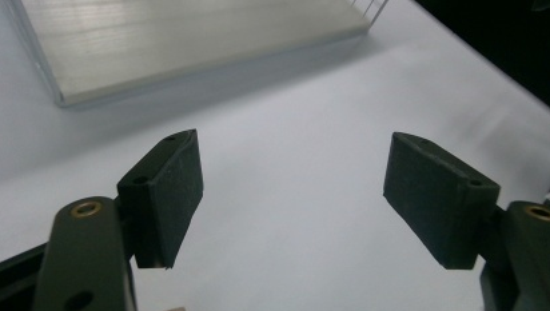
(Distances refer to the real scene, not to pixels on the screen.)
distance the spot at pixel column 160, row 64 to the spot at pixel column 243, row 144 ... 10.2 centimetres.
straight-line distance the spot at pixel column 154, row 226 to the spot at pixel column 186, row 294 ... 12.2 centimetres.
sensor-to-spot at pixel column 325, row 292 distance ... 20.2 centimetres.
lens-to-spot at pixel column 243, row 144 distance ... 25.0 centimetres.
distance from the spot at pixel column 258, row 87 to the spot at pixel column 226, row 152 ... 8.9 centimetres.
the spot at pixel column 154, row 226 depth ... 7.5 centimetres.
